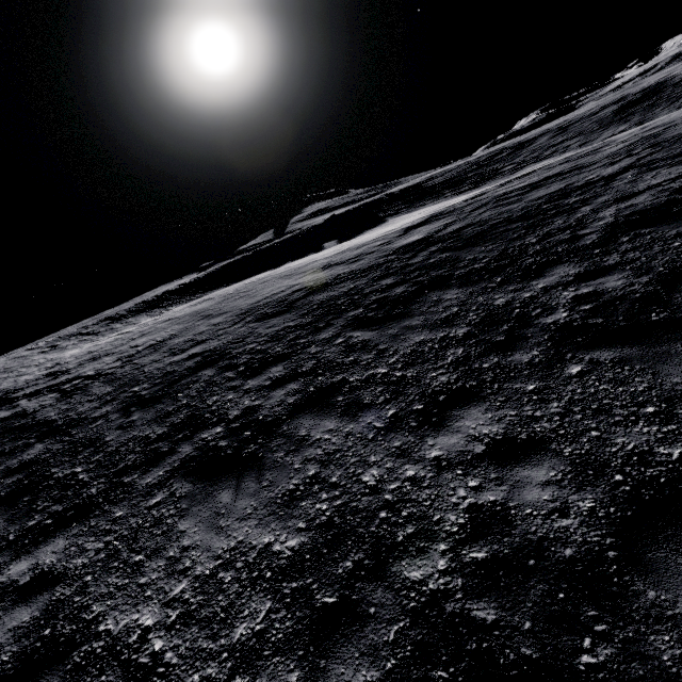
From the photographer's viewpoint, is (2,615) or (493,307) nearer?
(2,615)

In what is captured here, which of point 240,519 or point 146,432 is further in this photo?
point 146,432

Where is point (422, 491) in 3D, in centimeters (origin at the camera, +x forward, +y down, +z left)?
(351, 155, -84)

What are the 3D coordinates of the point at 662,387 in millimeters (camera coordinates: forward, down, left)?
(3586, 487, -3379)

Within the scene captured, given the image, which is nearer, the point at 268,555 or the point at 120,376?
the point at 268,555

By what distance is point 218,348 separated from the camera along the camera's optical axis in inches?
364

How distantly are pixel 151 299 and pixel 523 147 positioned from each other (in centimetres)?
3753

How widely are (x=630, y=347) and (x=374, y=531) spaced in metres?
3.78

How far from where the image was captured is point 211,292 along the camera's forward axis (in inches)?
920

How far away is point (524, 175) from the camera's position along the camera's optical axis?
54.8 feet

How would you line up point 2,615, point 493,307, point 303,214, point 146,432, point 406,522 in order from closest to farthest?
point 406,522
point 2,615
point 493,307
point 146,432
point 303,214

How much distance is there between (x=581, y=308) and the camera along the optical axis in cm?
516

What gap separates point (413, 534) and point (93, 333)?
23758 millimetres

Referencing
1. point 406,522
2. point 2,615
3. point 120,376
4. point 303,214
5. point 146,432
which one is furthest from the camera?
point 303,214

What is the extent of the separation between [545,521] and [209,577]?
3.27m

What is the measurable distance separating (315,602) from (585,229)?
28.4 ft

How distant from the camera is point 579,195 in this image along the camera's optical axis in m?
9.74

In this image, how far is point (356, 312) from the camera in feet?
26.6

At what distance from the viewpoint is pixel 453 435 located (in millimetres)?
3998

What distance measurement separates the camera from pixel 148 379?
9023 millimetres

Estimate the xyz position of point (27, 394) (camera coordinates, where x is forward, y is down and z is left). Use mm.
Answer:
(11773, 1858, 10835)

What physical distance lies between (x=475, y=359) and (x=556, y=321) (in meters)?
1.37

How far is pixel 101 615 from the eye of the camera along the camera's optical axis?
11.6ft
